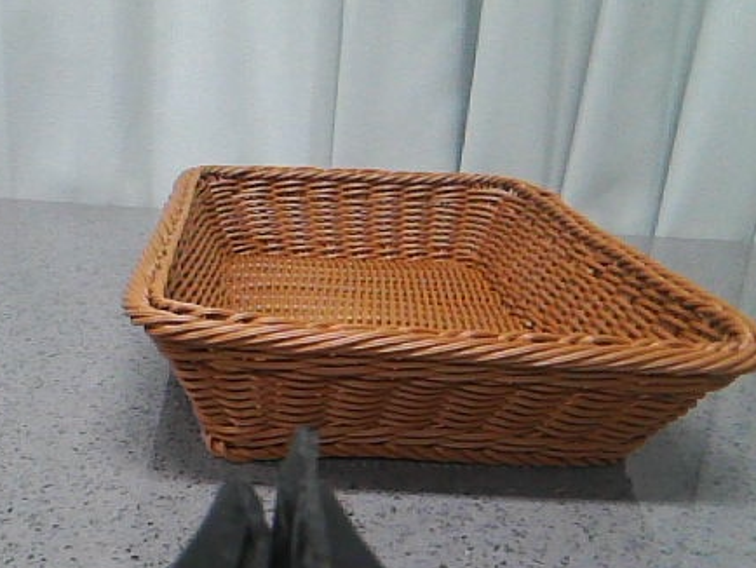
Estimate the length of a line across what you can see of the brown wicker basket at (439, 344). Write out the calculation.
True span ≈ 23.8 cm
Edge pixels: (124, 311), (753, 321)
Span in pixels = √((753 - 124)² + (321 - 311)²) = 629 px
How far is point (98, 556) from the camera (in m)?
0.274
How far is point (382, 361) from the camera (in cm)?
29.0
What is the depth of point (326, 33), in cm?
71.2
